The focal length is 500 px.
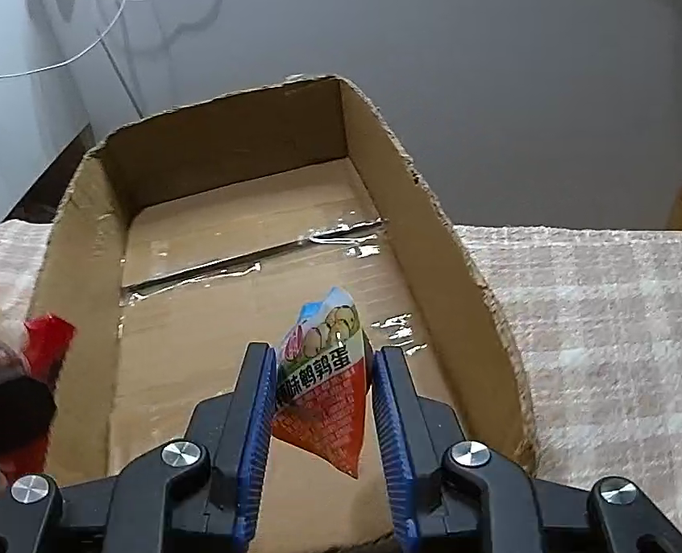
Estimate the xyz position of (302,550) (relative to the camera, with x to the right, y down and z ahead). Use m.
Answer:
(-0.013, 0.099, 0.158)

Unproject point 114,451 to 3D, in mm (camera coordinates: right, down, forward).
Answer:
(-99, 80, 196)

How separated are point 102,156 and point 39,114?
487 millimetres

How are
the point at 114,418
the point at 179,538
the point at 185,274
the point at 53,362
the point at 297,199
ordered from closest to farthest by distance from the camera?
the point at 179,538 < the point at 53,362 < the point at 114,418 < the point at 185,274 < the point at 297,199

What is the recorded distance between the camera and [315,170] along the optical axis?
31.7 cm

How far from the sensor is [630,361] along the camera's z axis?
7.69 inches

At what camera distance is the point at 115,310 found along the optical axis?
0.248 meters

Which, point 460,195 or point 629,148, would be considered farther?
point 460,195

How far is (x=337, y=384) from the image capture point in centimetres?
11.4

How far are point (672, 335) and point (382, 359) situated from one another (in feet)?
0.560

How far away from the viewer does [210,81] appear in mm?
643

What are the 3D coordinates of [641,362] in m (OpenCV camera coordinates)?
(0.136, 0.042, 0.194)

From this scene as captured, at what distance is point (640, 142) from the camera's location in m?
0.583

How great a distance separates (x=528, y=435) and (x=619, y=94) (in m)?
0.589

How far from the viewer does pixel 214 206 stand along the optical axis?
11.99 inches

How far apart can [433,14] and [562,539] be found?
22.76 inches

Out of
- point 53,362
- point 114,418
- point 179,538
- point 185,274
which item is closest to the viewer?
point 179,538

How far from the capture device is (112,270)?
0.853 ft

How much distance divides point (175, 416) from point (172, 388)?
16mm

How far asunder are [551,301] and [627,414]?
0.069 m

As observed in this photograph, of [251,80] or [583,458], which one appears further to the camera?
[251,80]

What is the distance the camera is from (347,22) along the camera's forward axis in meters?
0.549

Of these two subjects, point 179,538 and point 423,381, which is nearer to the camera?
point 179,538
